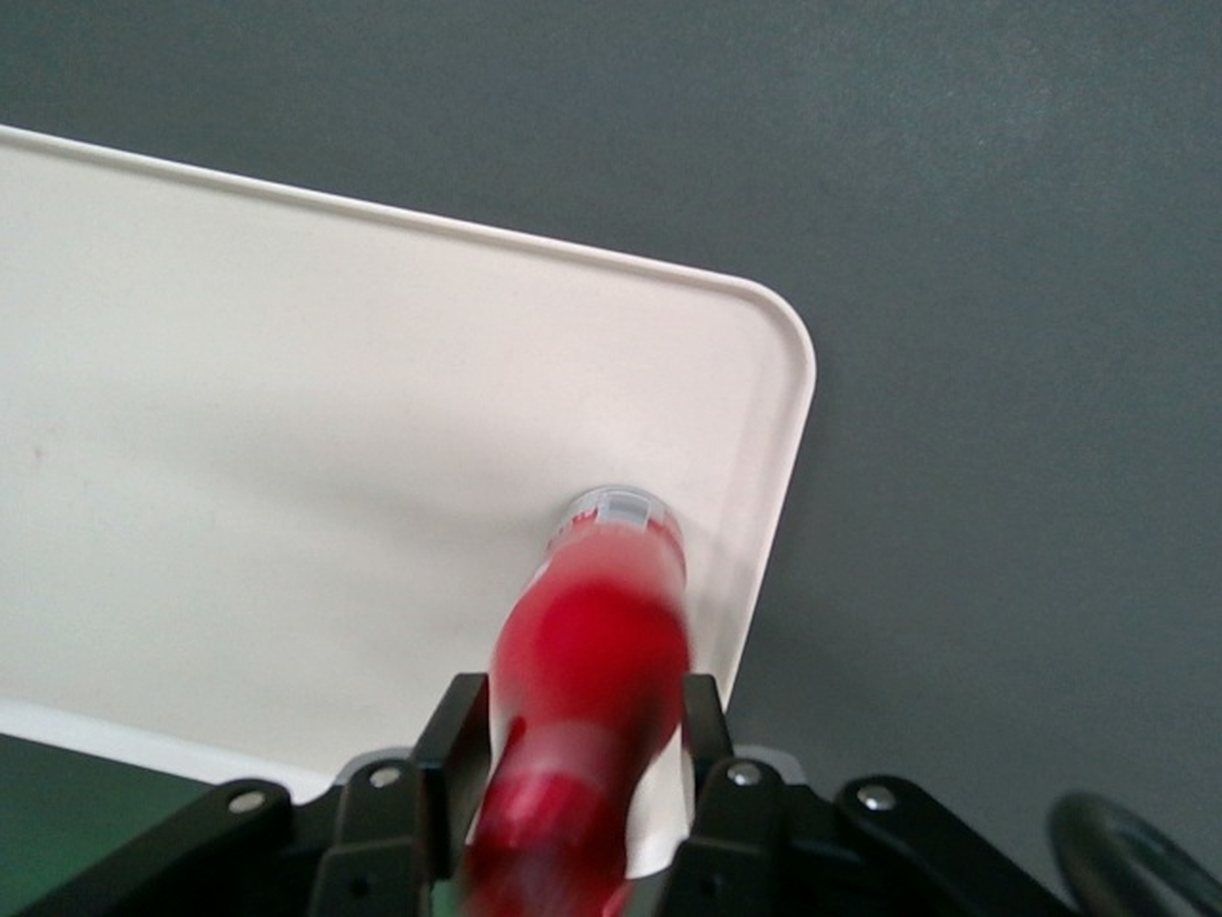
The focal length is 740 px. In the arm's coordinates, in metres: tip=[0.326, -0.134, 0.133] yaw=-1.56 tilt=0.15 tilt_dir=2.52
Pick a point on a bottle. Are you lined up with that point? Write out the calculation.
Bottle: pixel (592, 650)
Going straight down, the gripper lands at: (625, 512)
Offset right in the picture ≈ 0.005 m, after correcting for the viewing angle (in raw pixels, the point is left of the landing spot)
Offset up in the picture ≈ 0.018 m, after correcting for the viewing angle (in raw pixels, the point is below the landing spot)
Picture right, in the arm's axes = (cos(yaw), sin(yaw)) = (cos(-1.56), sin(-1.56)) = (0.011, -1.000)
Picture up, in the arm's axes = (-sin(yaw), cos(yaw)) = (1.000, 0.011)
Move = offset right × picture right + offset up × picture up = 0.005 × (0.011, -1.000) + 0.018 × (1.000, 0.011) = (0.018, -0.005) m
New position = tip + move = (0.326, -0.134) + (0.018, -0.005) = (0.344, -0.139) m
Length of the move = √(0.018² + (-0.005)²) = 0.019 m
Lined up (within 0.02 m)? 0.019 < 0.02, so yes
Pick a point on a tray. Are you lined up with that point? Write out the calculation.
Tray: pixel (287, 440)
Going straight down, the gripper lands at: (625, 512)
Offset right in the picture ≈ -0.132 m
Offset up in the picture ≈ 0.030 m
Picture right, in the arm's axes = (cos(yaw), sin(yaw)) = (cos(-1.56), sin(-1.56)) = (0.011, -1.000)
Picture up, in the arm's axes = (-sin(yaw), cos(yaw)) = (1.000, 0.011)
Move = offset right × picture right + offset up × picture up = -0.132 × (0.011, -1.000) + 0.030 × (1.000, 0.011) = (0.029, 0.132) m
New position = tip + move = (0.326, -0.134) + (0.029, 0.132) = (0.355, -0.002) m
Length of the move = √(0.029² + 0.132²) = 0.135 m
Lined up (within 0.02 m)? 0.135 ≥ 0.02, so no
